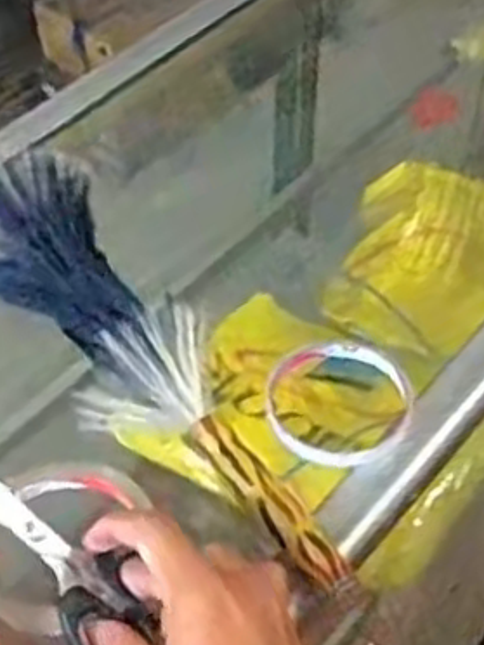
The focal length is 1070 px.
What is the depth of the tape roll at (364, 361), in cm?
59.8
